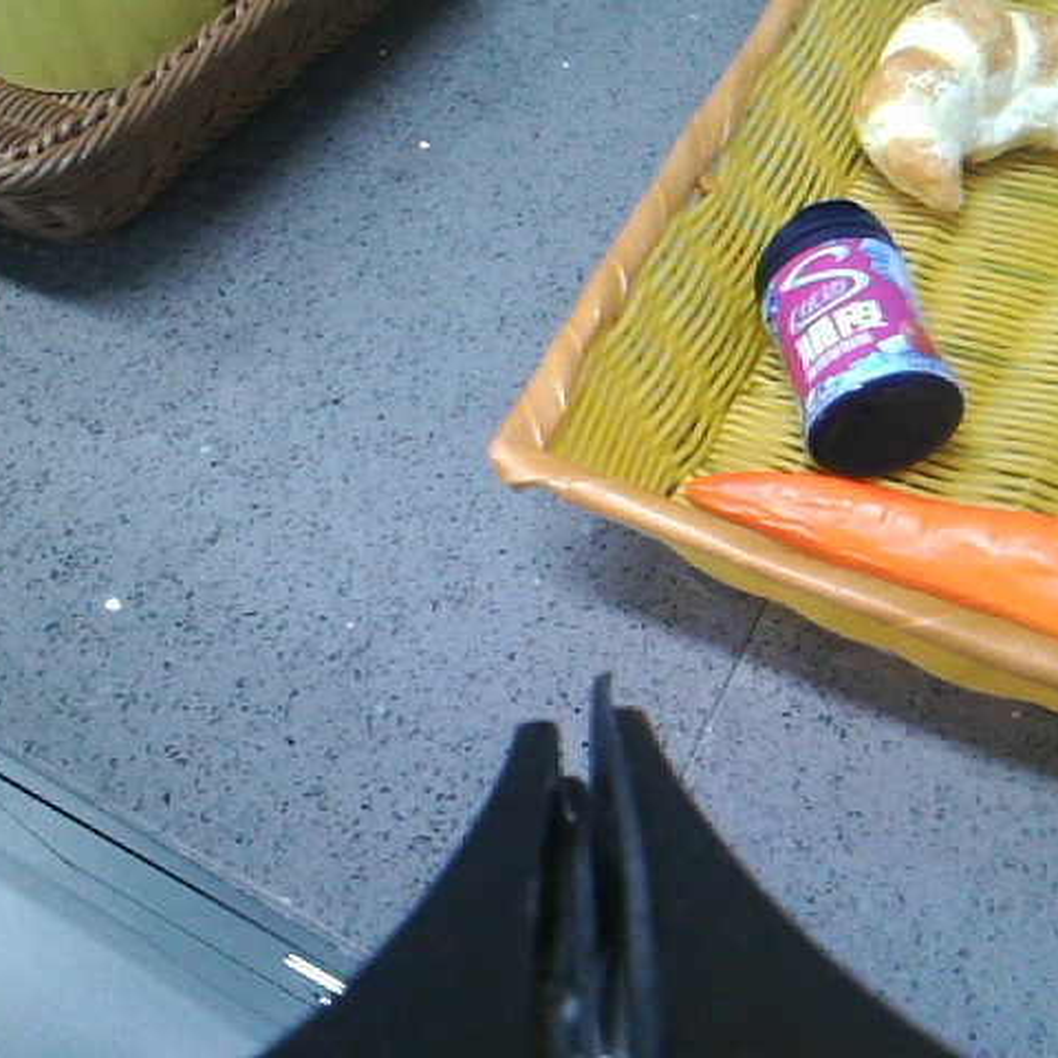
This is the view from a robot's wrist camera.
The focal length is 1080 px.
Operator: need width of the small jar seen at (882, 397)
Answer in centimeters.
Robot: 4.2
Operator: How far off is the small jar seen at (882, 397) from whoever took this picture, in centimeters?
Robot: 31.6
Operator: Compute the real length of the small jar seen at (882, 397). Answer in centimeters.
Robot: 9.0
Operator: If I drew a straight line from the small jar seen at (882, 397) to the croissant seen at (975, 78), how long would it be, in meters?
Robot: 0.165
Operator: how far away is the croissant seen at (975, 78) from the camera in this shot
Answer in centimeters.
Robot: 40.5
